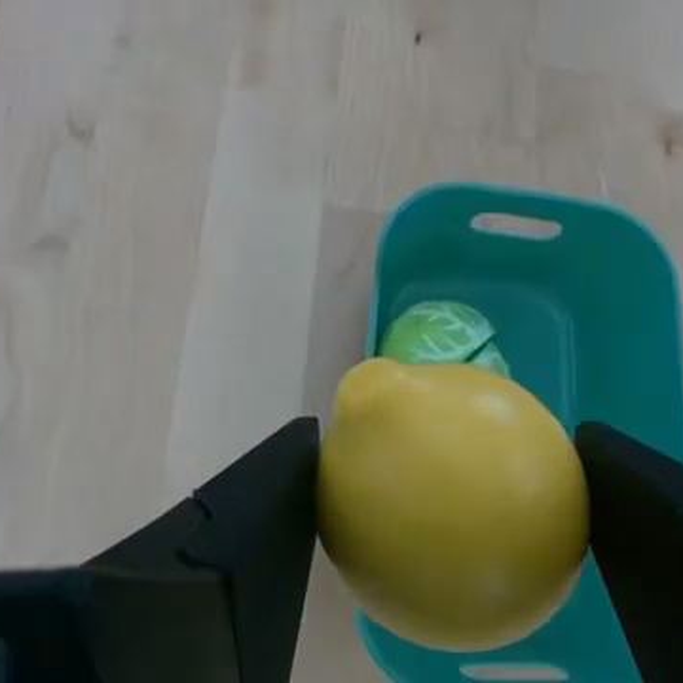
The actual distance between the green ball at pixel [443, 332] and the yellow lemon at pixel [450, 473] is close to 0.12 meters.
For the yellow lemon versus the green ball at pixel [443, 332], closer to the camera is the yellow lemon.
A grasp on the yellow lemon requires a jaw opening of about 0.04 meters.
